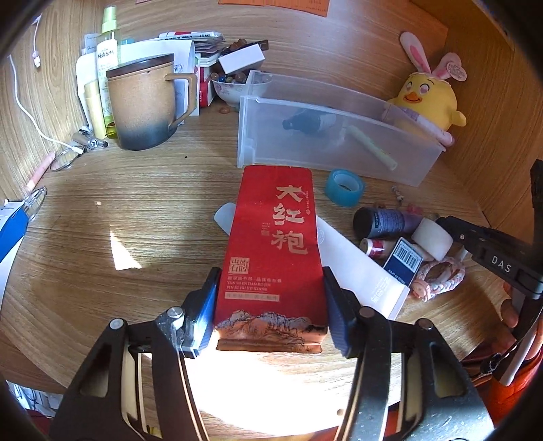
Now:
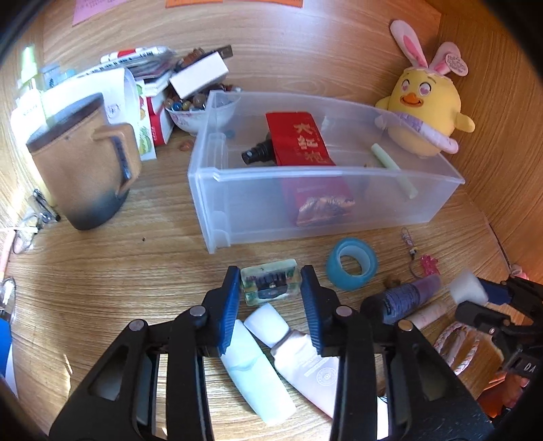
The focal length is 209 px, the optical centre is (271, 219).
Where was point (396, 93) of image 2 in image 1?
[401, 94]
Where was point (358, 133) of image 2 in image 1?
hidden
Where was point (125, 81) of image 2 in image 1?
[190, 49]
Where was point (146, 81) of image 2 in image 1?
[202, 55]
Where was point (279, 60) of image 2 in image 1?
[304, 57]
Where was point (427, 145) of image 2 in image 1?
[417, 125]
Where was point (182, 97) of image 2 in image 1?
[226, 73]
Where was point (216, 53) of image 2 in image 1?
[256, 45]
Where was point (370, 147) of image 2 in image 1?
hidden
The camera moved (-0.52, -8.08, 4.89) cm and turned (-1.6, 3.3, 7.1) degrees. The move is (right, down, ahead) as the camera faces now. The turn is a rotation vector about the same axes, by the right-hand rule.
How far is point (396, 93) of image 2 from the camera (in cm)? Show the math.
Same point in image 1: (401, 94)
Lens distortion: too large to triangulate
Depth ≈ 28.3 cm
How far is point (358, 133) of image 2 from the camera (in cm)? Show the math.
Same point in image 1: hidden, so can't triangulate
Depth ≈ 26.8 cm
